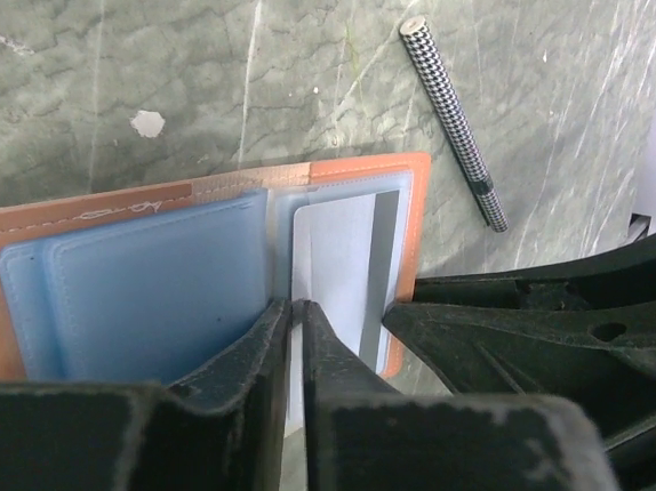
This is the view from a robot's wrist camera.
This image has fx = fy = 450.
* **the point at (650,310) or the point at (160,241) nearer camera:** the point at (160,241)
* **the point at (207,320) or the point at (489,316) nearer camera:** the point at (207,320)
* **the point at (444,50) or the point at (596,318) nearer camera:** the point at (596,318)
